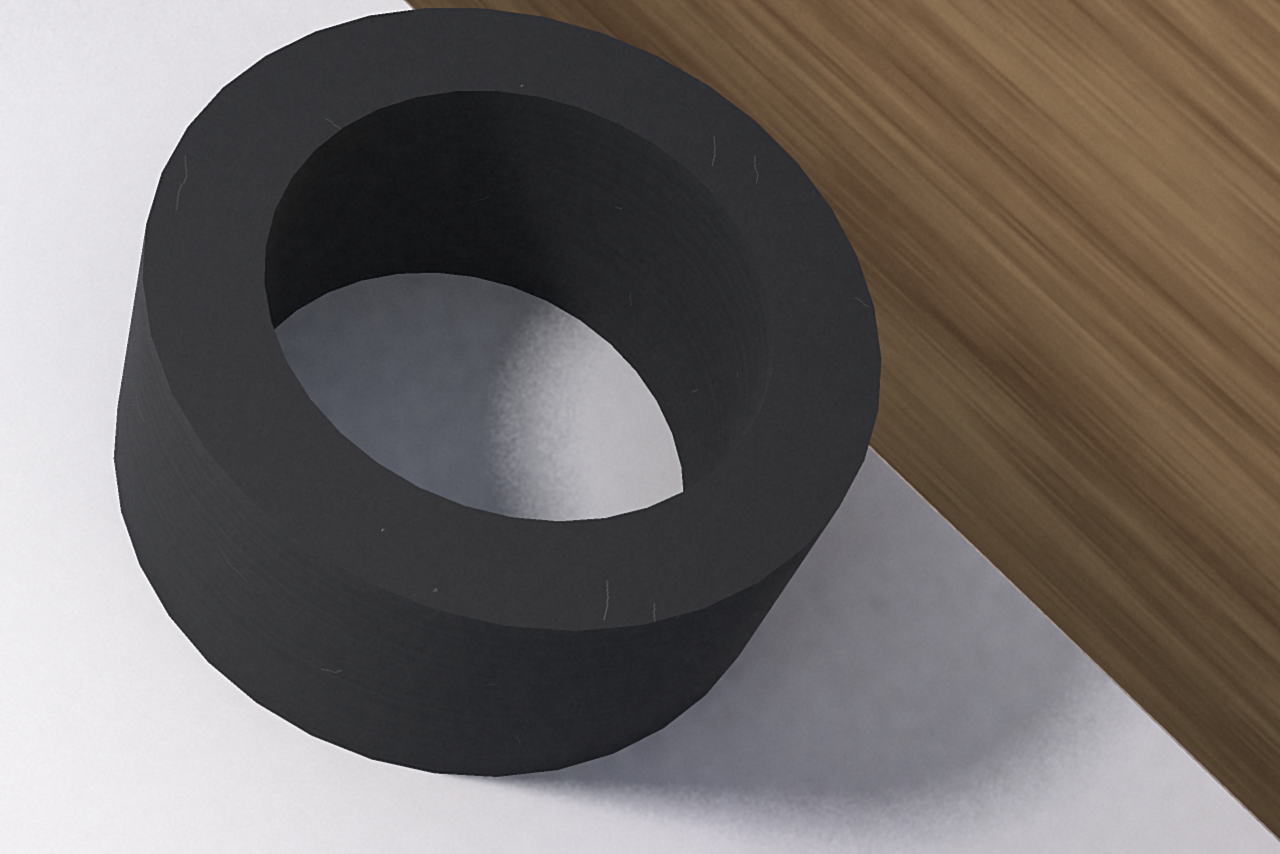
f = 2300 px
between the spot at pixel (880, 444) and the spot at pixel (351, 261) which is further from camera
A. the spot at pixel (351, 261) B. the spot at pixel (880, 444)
B
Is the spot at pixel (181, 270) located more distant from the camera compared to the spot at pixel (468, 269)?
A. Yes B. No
B
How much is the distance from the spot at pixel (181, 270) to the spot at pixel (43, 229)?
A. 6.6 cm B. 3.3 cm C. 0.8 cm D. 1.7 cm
A
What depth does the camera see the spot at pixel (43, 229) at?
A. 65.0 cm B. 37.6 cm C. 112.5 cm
B
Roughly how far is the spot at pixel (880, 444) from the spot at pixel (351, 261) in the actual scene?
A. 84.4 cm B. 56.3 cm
B
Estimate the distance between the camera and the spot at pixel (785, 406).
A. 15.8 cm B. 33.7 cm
B
